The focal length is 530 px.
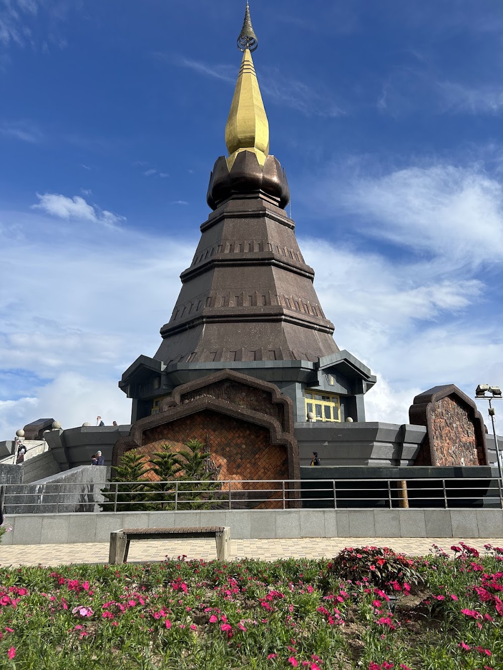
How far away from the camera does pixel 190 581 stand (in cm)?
714

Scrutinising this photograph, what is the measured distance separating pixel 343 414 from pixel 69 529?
15.4 metres

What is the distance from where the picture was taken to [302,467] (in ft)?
52.9

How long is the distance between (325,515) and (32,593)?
323 inches

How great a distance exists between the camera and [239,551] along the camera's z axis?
36.1ft

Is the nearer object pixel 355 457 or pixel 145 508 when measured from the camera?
pixel 145 508

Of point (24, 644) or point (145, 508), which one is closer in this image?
point (24, 644)

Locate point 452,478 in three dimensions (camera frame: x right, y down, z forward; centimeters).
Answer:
(554, 394, 1453)

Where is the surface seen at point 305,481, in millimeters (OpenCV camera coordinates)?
(1484, 4018, 14508)

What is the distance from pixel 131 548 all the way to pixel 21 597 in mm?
5752

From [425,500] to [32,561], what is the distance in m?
10.8

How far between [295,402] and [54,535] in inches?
482

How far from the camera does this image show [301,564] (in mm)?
7871

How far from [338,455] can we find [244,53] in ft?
96.0

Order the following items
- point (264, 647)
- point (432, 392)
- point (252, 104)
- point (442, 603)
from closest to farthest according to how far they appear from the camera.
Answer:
point (264, 647), point (442, 603), point (432, 392), point (252, 104)

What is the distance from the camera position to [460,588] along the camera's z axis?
21.2 feet

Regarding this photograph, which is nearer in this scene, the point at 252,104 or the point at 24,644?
the point at 24,644

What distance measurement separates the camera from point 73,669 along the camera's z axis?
14.9 feet

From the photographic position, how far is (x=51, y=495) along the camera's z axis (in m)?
14.7

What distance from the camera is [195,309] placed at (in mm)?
27016

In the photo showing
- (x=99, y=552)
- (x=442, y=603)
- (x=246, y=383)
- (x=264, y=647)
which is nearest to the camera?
(x=264, y=647)

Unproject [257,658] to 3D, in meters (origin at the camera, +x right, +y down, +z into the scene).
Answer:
(0.05, 3.04, 4.96)

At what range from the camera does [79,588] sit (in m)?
6.66
